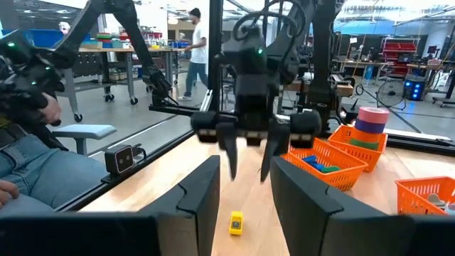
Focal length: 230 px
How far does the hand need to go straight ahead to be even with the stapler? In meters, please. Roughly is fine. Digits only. 0.16
